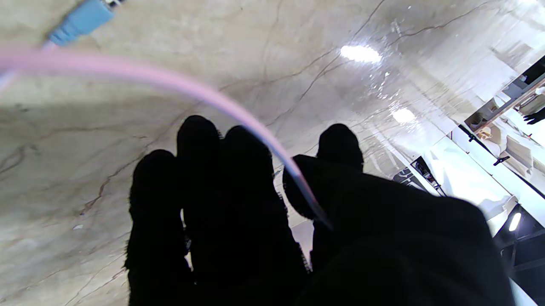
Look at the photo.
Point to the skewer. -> No skewer in this image.
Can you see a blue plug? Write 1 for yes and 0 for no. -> 1
